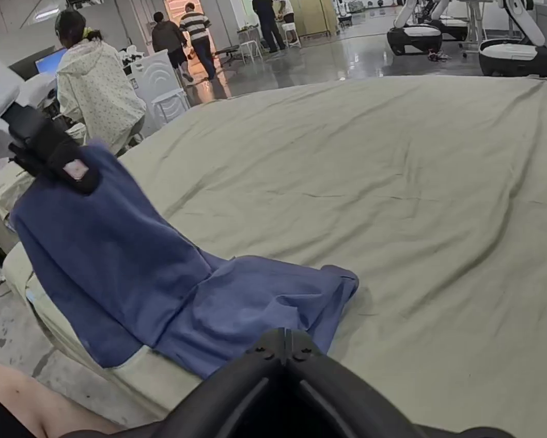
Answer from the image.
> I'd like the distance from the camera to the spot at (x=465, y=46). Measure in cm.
Looks like 310.4 centimetres.
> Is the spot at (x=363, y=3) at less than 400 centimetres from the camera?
No
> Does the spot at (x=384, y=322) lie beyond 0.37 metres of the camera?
No
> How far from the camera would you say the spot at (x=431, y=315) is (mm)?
Estimated at 267 millimetres.
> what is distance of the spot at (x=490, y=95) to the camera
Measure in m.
0.647 metres from the camera.
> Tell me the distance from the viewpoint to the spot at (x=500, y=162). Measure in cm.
41.5 centimetres or so.
